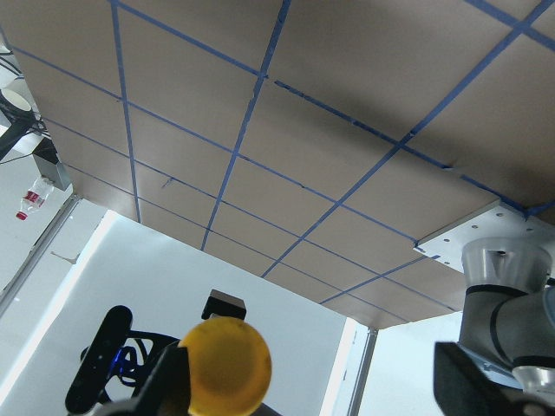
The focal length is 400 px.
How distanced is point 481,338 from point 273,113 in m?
0.50

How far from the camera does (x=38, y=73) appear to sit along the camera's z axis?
811mm

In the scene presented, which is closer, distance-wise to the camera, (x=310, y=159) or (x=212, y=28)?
(x=212, y=28)

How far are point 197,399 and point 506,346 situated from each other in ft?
1.92

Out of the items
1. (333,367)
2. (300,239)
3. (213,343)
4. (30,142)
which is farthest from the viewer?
(333,367)

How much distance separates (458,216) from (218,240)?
77.9 centimetres

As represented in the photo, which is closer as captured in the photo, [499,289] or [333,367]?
[499,289]

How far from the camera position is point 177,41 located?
603 millimetres

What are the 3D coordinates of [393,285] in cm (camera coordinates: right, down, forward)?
(30.8, 22.4, 111.7)

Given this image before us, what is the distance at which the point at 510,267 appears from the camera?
0.70 metres

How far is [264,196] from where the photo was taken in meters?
0.93

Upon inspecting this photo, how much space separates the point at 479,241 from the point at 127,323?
0.65 meters

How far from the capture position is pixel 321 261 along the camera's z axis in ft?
3.77

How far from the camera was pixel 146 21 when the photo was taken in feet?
1.93

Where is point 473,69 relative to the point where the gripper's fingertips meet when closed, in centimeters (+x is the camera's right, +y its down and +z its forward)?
(21.6, -22.1, 31.5)

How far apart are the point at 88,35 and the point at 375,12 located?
1.569 feet

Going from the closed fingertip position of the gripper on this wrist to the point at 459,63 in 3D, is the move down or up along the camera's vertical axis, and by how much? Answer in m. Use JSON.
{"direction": "up", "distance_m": 0.228}

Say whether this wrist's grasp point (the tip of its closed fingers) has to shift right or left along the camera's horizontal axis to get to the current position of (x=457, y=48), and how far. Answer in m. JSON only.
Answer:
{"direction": "right", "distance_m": 0.190}

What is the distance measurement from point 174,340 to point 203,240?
105.3 cm

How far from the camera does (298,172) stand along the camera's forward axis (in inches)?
31.25

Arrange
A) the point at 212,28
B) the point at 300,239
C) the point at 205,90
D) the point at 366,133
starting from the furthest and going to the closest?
the point at 300,239 → the point at 205,90 → the point at 366,133 → the point at 212,28

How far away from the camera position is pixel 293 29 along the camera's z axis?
51.5 centimetres

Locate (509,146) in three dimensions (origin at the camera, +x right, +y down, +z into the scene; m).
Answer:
(0.315, -0.081, 0.555)

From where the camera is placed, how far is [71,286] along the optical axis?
81.47 inches

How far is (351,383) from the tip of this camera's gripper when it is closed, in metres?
1.48

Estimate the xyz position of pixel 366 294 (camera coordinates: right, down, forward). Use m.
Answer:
(0.261, 0.277, 1.249)
